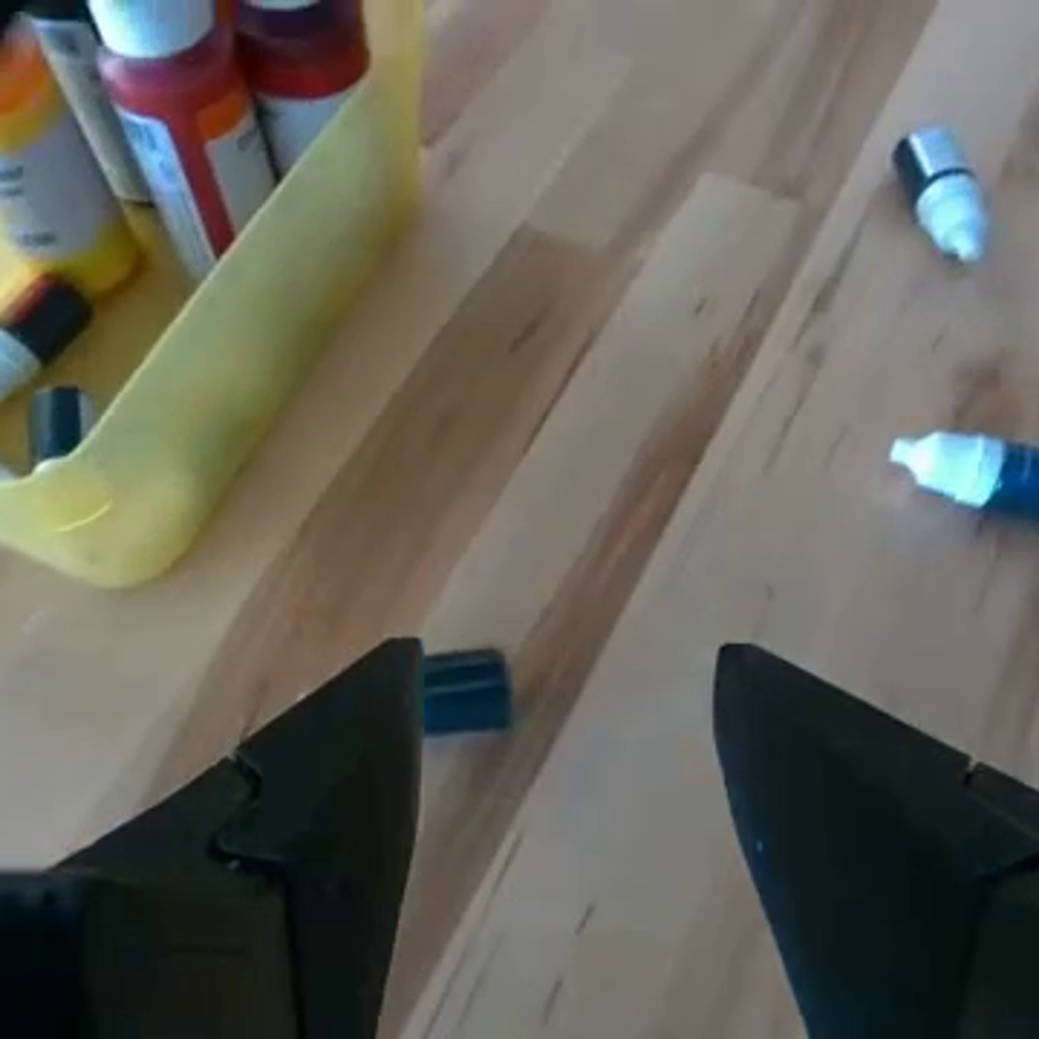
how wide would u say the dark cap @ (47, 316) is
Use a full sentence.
The physical width of the dark cap @ (47, 316) comes out to 0.022 metres.

